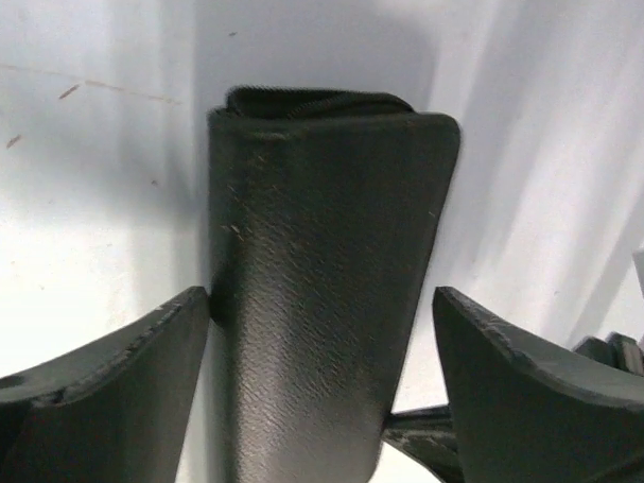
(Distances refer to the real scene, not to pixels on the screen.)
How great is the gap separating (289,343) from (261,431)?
4.1 cm

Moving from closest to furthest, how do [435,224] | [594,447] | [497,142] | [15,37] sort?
1. [594,447]
2. [15,37]
3. [435,224]
4. [497,142]

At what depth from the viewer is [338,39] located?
0.168 m

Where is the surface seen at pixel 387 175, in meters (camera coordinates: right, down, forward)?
(0.023, -0.023, 0.162)

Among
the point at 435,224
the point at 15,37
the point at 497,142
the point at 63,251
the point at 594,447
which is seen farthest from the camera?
the point at 497,142

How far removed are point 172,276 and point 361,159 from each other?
3.14 inches

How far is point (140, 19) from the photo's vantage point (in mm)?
129

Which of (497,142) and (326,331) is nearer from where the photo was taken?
(326,331)

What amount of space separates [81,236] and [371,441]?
0.182 meters

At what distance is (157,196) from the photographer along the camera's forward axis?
0.497 feet

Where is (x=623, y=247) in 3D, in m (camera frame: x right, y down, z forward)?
(0.296, 0.006, 0.441)

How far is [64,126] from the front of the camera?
12.8cm

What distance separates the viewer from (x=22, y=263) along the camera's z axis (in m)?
0.135

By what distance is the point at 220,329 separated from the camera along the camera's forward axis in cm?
15.4

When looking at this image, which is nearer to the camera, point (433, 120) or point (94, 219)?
point (94, 219)

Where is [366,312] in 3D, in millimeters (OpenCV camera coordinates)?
(19, 30, 190)

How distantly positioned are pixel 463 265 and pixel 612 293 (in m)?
0.301

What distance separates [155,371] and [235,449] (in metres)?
0.092

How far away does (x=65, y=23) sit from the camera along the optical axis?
0.119 metres

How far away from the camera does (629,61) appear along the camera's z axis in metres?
0.304

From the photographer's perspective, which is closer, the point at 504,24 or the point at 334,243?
the point at 334,243

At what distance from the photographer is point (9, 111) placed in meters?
0.119

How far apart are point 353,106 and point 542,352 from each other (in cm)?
10.8
